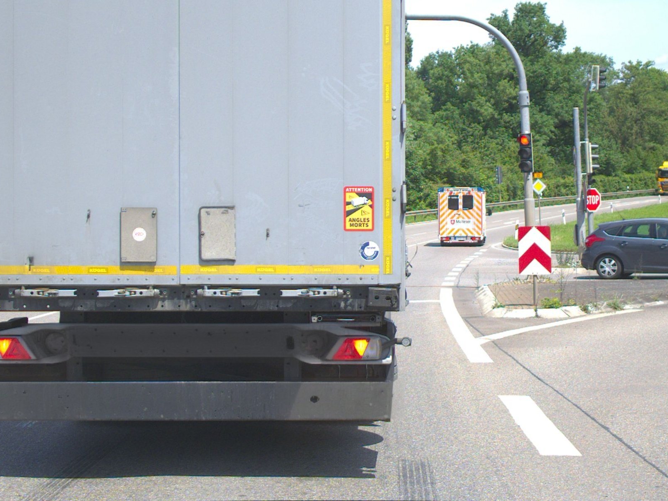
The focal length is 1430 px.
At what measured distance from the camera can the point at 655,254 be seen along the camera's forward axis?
34.2 meters

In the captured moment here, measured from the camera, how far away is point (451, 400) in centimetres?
1218

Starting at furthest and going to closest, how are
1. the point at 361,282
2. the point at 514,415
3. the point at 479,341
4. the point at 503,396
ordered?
the point at 479,341
the point at 503,396
the point at 514,415
the point at 361,282

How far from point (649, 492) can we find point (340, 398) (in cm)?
181

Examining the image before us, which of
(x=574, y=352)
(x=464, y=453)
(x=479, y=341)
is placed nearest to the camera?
(x=464, y=453)

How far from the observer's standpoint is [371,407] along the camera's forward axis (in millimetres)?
8085

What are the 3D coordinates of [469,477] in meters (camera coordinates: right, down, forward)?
(0.78, 1.31, 8.31)

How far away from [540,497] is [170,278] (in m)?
2.37

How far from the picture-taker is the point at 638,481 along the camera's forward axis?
8474 millimetres

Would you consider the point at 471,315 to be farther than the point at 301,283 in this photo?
Yes

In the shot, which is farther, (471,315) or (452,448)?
(471,315)

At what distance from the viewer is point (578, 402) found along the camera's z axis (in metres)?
12.0

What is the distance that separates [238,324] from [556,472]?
5414mm

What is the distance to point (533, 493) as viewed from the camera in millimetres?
7881

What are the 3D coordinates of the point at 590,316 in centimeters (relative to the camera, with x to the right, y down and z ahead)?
(391, 100, 2182)

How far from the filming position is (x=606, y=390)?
1288 cm

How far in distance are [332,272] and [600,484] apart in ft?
6.52

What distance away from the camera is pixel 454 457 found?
357 inches

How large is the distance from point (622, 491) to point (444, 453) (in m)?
1.58

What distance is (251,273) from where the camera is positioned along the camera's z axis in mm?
7974

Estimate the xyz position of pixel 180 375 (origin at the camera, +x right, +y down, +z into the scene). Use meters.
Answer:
(-0.94, 0.76, 8.77)

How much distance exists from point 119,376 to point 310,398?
152 cm

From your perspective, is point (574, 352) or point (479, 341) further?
point (479, 341)
